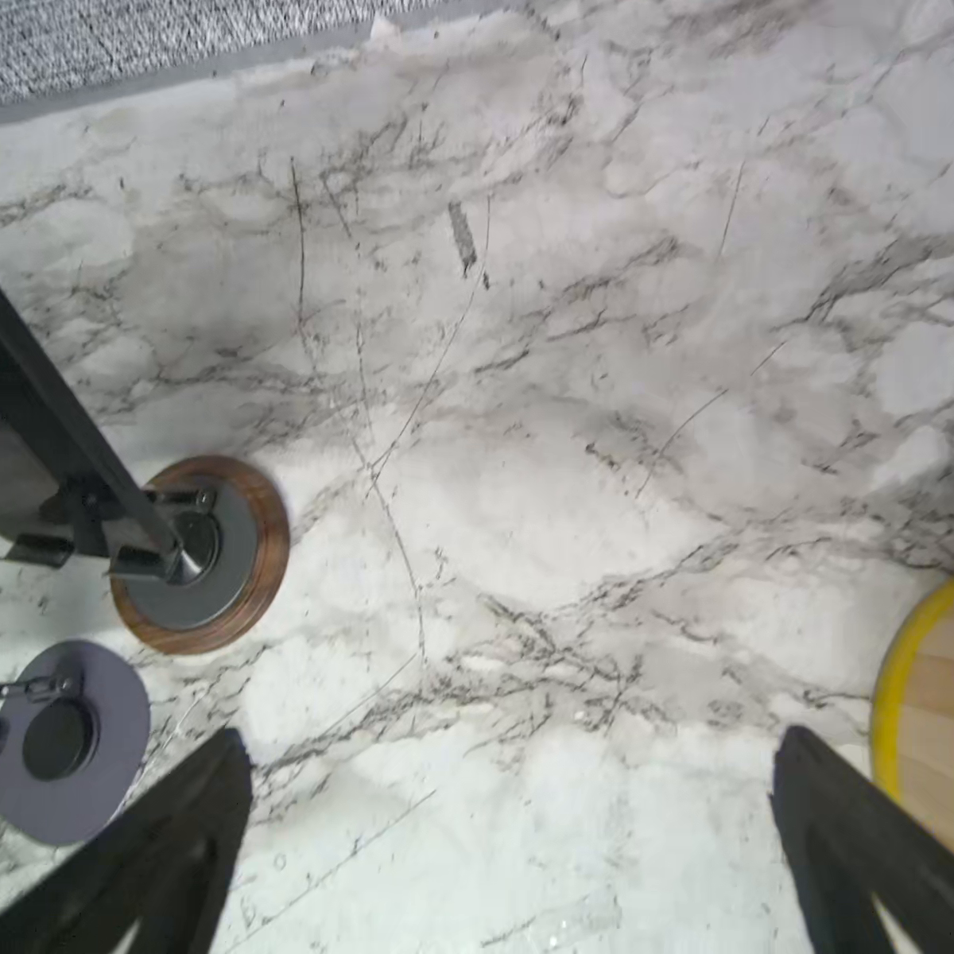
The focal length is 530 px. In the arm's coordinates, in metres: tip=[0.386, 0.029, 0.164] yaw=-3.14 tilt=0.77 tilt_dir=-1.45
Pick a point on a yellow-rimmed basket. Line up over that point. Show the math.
Yellow-rimmed basket: pixel (924, 701)
Going straight down, the gripper lands at: (551, 689)
Gap right in the picture ~ 0.139 m
Gap up in the picture ~ 0.001 m
Picture right, in the arm's axes = (cos(yaw), sin(yaw)) = (cos(-3.14), sin(-3.14)) = (-1.000, -0.002)
Picture up, in the arm's axes = (-sin(yaw), cos(yaw)) = (0.002, -1.000)
Move = gap right * picture right + gap up * picture up = 0.139 * (-1.000, -0.002) + 0.001 * (0.002, -1.000) = (-0.139, -0.001) m
Target = tip + move = (0.386, 0.029) + (-0.139, -0.001) = (0.247, 0.028) m
Distance to move = sqrt((-0.139)**2 + (-0.001)**2) = 0.139 m
Lined up to begin with (within 0.02 m)? 0.139 >= 0.02, so no
